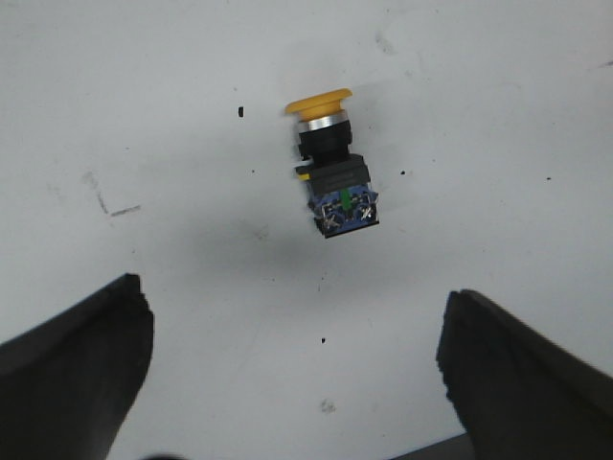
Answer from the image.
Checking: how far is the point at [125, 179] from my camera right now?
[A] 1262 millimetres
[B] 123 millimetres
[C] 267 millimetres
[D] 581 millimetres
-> [C]
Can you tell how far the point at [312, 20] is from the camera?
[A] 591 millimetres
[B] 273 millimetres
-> [B]
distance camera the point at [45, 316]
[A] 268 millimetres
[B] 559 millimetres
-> [A]
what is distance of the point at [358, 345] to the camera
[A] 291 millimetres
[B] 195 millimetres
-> [A]
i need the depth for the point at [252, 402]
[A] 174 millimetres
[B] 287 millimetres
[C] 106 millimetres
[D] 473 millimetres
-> [B]
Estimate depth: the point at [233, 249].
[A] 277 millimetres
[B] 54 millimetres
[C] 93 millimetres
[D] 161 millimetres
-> [A]
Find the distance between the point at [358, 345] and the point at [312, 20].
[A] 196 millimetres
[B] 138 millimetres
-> [A]
